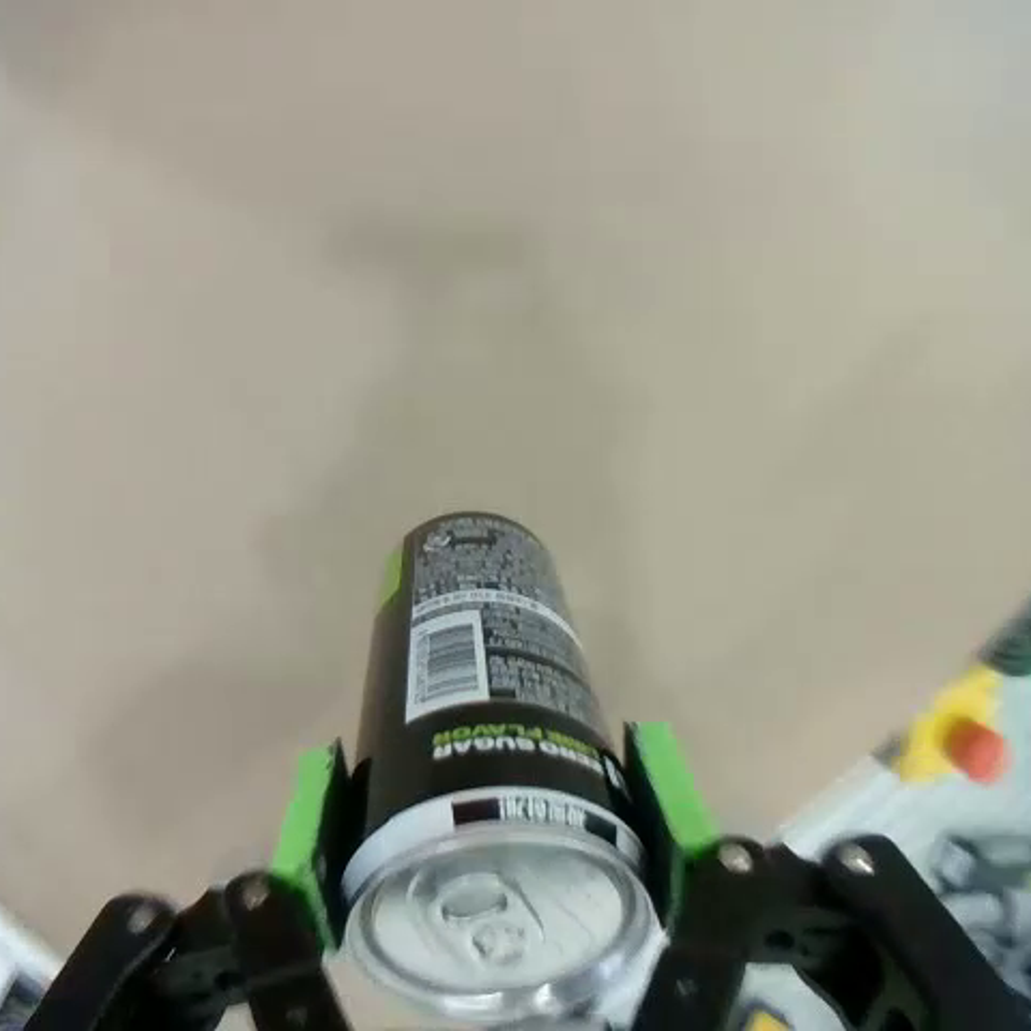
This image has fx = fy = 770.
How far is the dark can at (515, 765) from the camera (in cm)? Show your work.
True size ~ 4.5 cm
Edge pixels: (359, 777), (612, 758)
Size in pixels = sqrt((612 - 359)**2 + (777 - 758)**2) = 254 px
Depth = focal length * true size / size in pixels = 770 * 4.5 / 254 = 13.6 cm
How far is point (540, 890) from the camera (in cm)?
11.3
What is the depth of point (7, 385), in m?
0.28
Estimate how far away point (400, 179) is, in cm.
28.5
